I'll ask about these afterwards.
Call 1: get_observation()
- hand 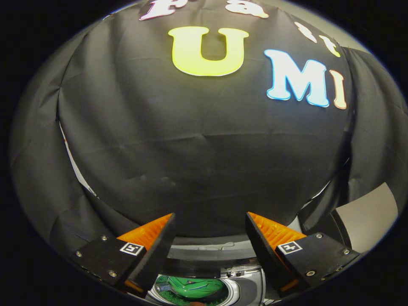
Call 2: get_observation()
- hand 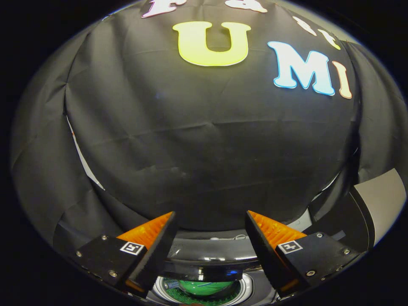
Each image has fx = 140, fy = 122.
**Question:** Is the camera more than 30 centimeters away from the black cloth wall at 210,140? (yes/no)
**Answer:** yes

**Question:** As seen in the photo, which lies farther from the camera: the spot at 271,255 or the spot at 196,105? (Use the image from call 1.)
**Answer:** the spot at 196,105

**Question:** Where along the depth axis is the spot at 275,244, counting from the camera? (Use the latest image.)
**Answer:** about 7.2 centimeters

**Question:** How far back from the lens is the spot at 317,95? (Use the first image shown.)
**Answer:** about 48.9 centimeters

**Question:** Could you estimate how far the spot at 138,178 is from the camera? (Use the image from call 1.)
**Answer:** about 60.3 centimeters

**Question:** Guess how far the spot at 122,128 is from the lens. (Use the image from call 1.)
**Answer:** about 49.3 centimeters

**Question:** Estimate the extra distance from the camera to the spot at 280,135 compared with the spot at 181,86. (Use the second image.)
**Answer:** about 9.6 centimeters

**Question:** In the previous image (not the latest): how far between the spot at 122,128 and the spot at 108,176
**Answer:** about 26.2 centimeters

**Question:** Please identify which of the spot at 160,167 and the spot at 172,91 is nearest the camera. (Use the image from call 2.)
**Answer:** the spot at 172,91

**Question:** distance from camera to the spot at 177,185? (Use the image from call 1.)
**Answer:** about 66.5 centimeters

